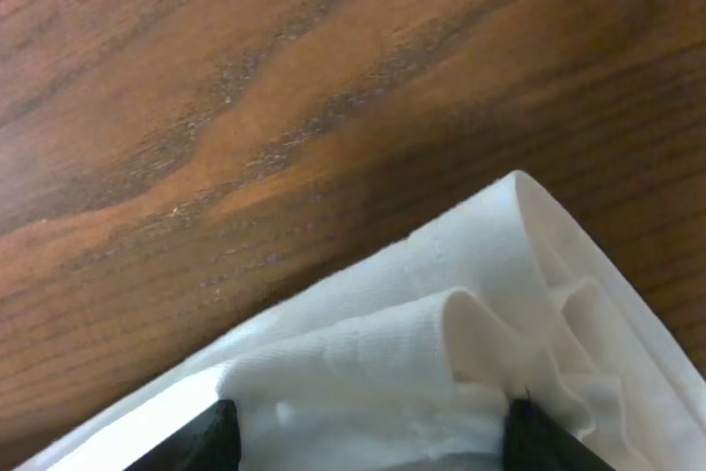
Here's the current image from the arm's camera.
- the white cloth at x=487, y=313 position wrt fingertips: 2.1 centimetres right; 2.6 centimetres up; 0.6 centimetres forward
